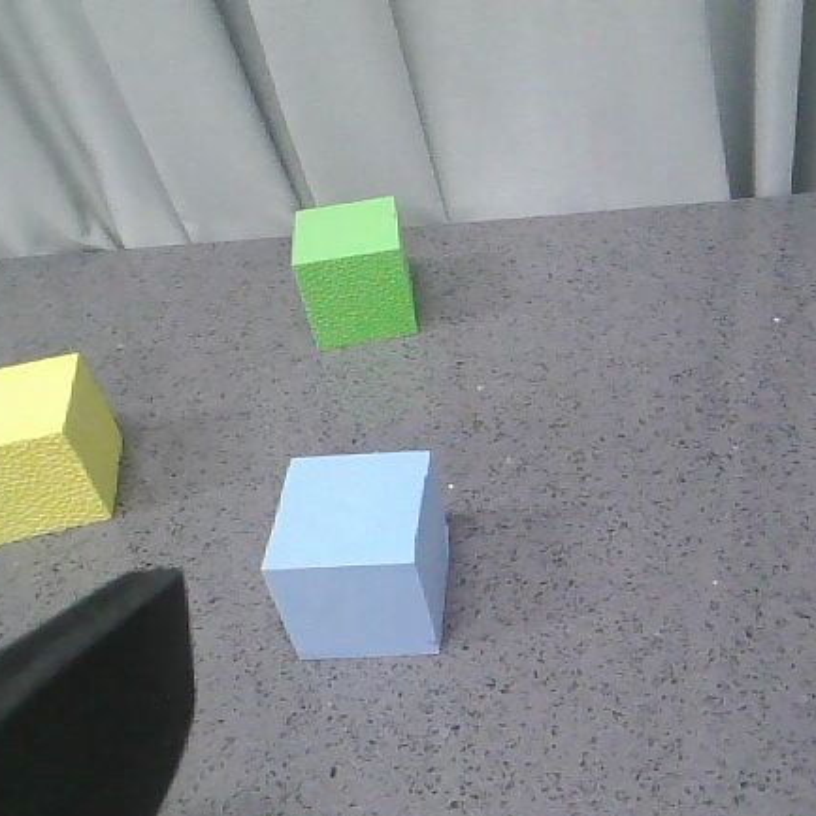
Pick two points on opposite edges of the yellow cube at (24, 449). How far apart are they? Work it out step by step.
True size ≈ 8.3 cm
Endpoints: (6, 368), (43, 531)
Size in the image = √((43 − 6)² + (531 − 368)²) = 167 px
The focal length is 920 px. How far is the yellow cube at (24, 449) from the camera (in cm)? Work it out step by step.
Depth = focal length × true size ÷ size in the image = 920 × 8.3 ÷ 167 = 45.7 cm
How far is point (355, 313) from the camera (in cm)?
53.9
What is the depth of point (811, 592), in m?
0.39
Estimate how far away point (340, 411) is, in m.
0.51
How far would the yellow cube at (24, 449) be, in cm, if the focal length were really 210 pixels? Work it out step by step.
Depth = focal length × true size ÷ size in the image = 210 × 8.3 ÷ 167 = 10.4 cm
